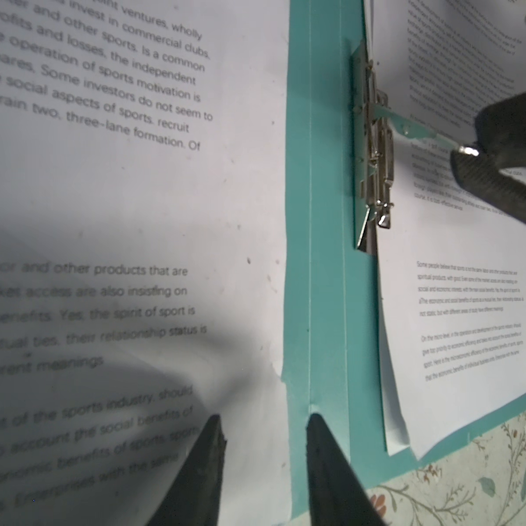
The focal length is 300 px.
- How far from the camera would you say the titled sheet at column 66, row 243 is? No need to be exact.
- About 3 inches.
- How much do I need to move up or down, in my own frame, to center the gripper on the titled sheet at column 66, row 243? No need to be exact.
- 2 inches up.
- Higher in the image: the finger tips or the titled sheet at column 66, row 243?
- The titled sheet at column 66, row 243.
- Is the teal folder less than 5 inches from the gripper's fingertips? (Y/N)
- Y.
